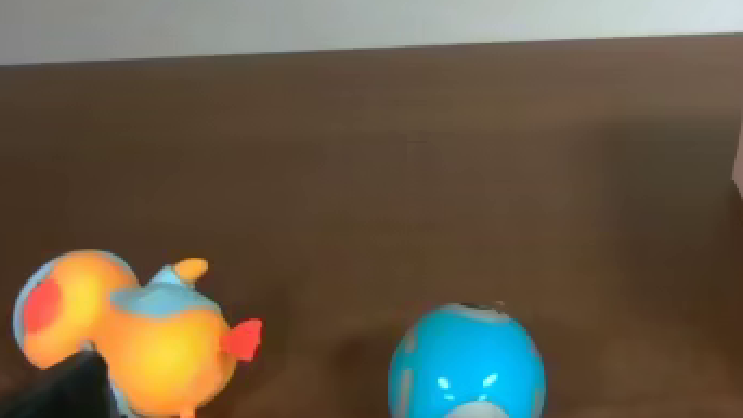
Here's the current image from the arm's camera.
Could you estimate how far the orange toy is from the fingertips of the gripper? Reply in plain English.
Something like 21.5 cm.
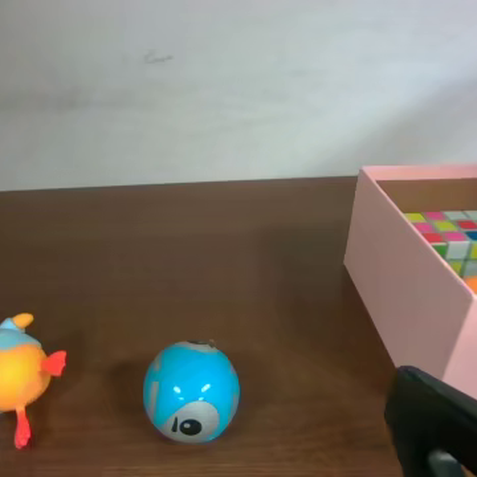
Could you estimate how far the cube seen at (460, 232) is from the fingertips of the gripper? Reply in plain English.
Something like 35.2 cm.
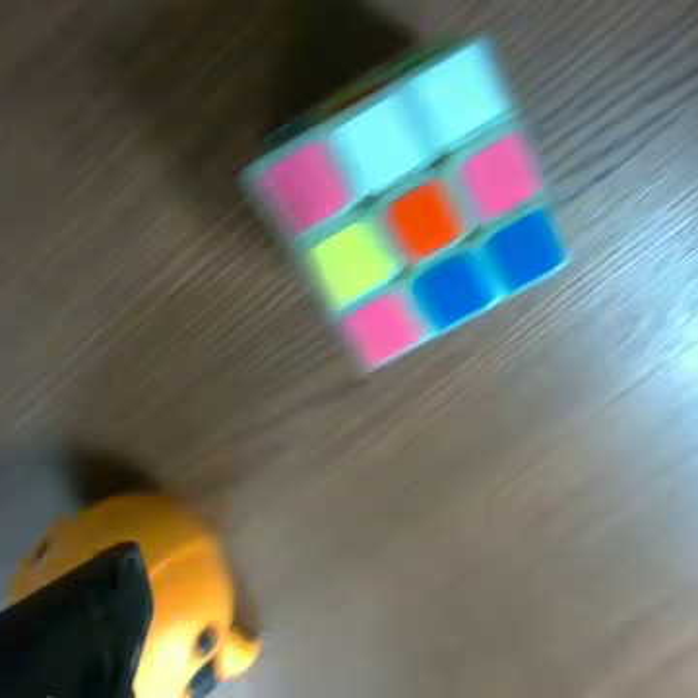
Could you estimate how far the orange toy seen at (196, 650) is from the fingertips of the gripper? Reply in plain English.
Something like 13.0 cm.
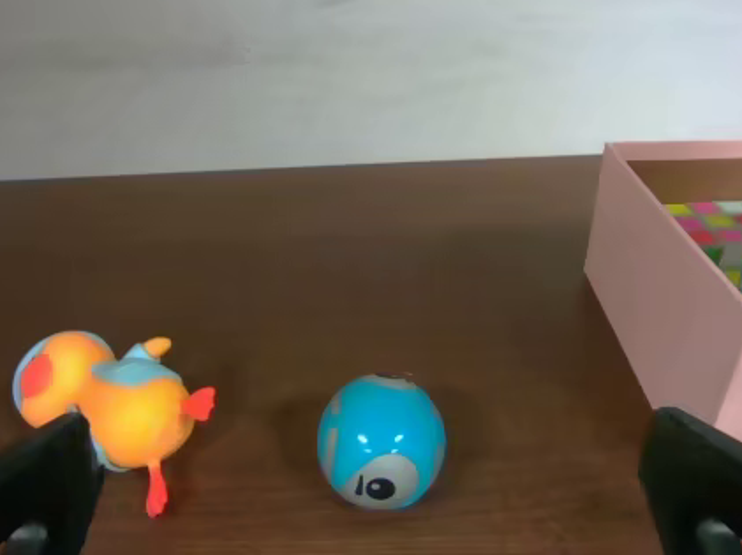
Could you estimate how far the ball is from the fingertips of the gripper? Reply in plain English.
Something like 15.5 cm.
